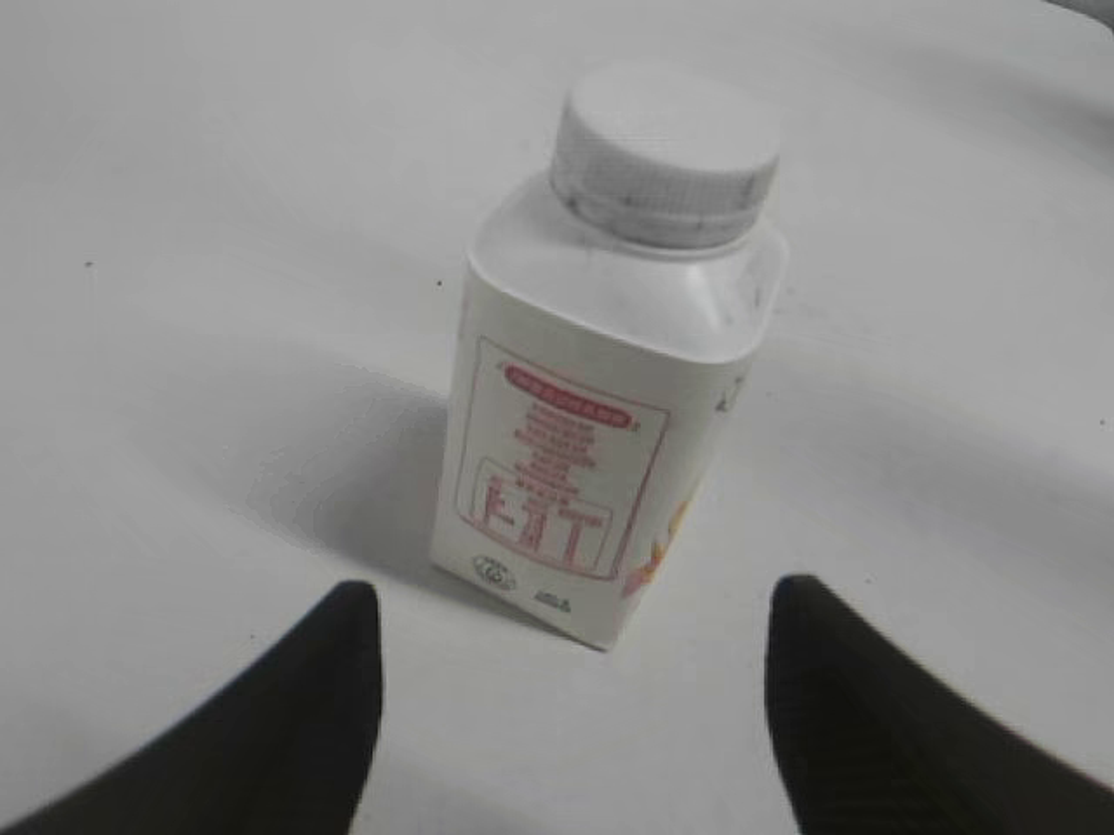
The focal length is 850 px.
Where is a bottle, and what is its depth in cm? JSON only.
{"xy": [624, 273], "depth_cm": 14.5}
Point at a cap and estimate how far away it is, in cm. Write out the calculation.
Location: (664, 155)
Edges: (560, 122), (767, 191)
Span in pixels = √((767 − 560)² + (191 − 122)²) = 218 px
Real span ≈ 3.7 cm
Distance = focal length × real span / span in pixels = 850 × 3.7 / 218 = 14.4 cm
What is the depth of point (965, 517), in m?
0.255
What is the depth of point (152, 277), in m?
0.271
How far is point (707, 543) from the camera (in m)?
0.234
